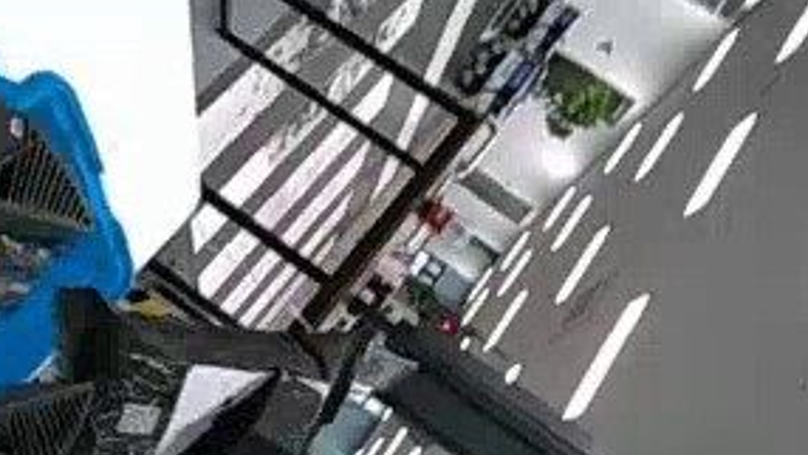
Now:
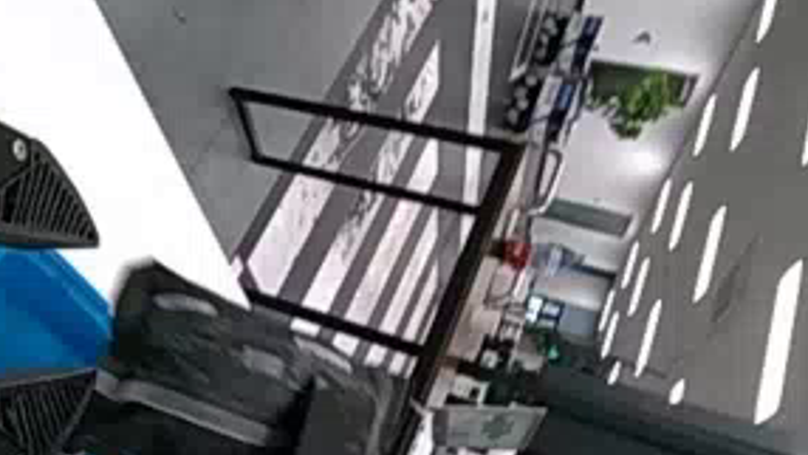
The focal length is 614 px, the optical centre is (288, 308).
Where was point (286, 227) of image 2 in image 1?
[228, 112]
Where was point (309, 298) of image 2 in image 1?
[227, 188]
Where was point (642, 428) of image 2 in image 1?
[480, 397]
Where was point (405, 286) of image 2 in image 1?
[317, 205]
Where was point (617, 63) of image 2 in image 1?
[575, 62]
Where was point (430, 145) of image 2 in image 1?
[386, 79]
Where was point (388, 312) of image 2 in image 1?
[294, 224]
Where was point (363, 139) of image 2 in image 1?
[327, 50]
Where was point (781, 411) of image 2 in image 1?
[587, 413]
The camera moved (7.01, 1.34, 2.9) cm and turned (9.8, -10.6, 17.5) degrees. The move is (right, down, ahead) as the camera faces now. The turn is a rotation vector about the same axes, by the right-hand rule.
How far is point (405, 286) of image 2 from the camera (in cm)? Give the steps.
In image 1: (317, 205)
Lens distortion: small
Without the rotation = (317, 205) rotated by (-9.8, 10.6, -17.5) degrees = (413, 287)
Shift in x = 413 - 405 = 8 px, too small to triangulate
Depth: about 518.8 cm
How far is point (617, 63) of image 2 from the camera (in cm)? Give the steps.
In image 1: (575, 62)
Lens distortion: small
Without the rotation = (575, 62) rotated by (-9.8, 10.6, -17.5) degrees = (623, 66)
Shift in x = 623 - 617 = 6 px, too small to triangulate
Depth: about 840.8 cm
